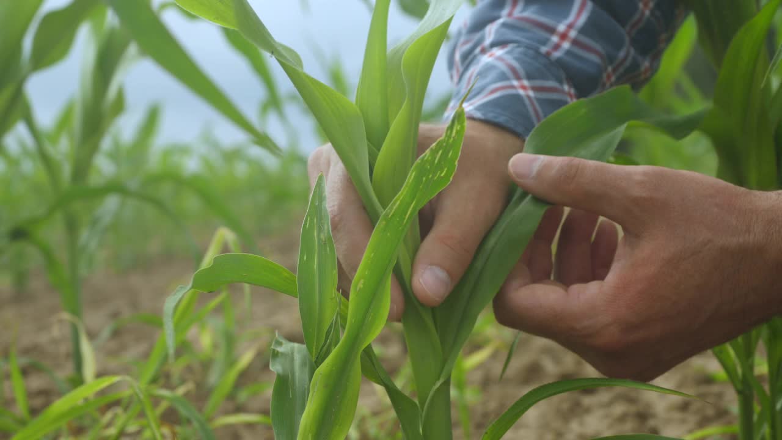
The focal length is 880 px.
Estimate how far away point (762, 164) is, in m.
0.68
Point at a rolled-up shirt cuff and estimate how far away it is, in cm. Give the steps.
Pixel: (512, 88)
Edge pixels: (454, 91), (572, 88)
Size in pixels = sqrt((572 - 454)^2 + (91 - 88)^2) = 118 px
Actual size ≈ 9.0 cm
Distance from the camera = focal length * actual size / size in pixels = 880 * 9.0 / 118 = 67.1 cm
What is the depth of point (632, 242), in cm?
59.5
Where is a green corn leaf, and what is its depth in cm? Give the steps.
Pixel: (526, 211)
Edge pixels: (442, 384), (630, 88)
Size in pixels = sqrt((630 - 442)^2 + (384 - 88)^2) = 351 px
Actual size ≈ 23.6 cm
Distance from the camera = focal length * actual size / size in pixels = 880 * 23.6 / 351 = 59.2 cm
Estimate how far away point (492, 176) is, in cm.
60.6
